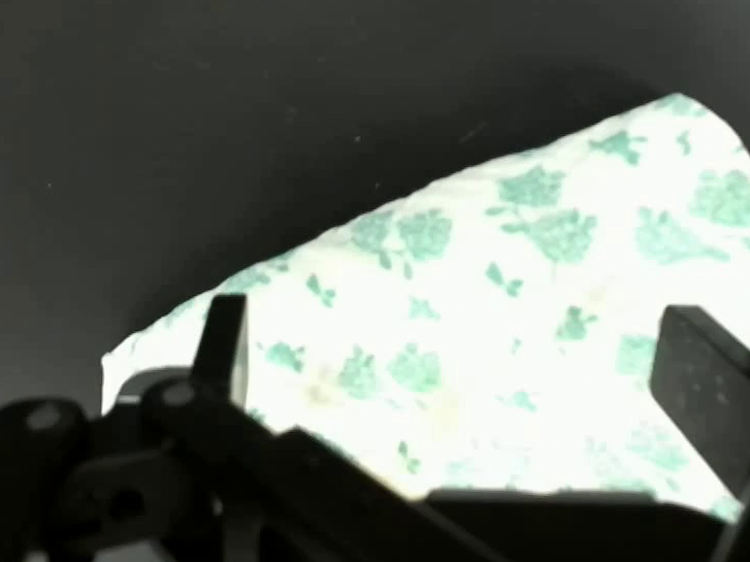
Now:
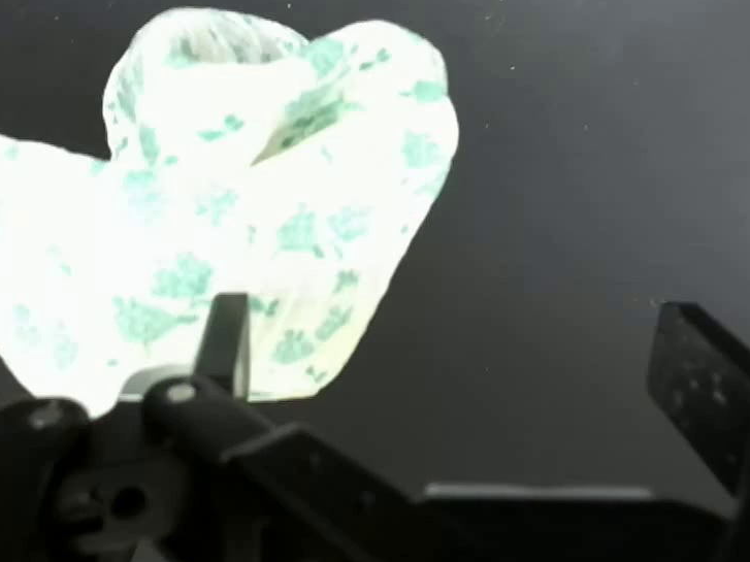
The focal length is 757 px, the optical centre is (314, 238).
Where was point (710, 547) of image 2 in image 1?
on the gripper
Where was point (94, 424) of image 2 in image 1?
on the gripper
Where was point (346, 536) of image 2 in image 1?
on the gripper
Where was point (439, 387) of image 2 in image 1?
out of view
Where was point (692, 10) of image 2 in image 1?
out of view
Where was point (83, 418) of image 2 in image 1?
on the gripper
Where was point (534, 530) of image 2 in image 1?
on the gripper
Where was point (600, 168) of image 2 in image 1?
out of view
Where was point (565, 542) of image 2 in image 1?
on the gripper
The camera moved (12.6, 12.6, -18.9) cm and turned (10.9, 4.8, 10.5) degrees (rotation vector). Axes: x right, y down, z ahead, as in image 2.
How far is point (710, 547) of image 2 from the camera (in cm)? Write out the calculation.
In image 1: it moves with the camera, so can't triangulate
Estimated depth ≈ 8.6 cm
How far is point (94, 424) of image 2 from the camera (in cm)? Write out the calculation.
In image 1: it moves with the camera, so can't triangulate
Estimated depth ≈ 11.4 cm
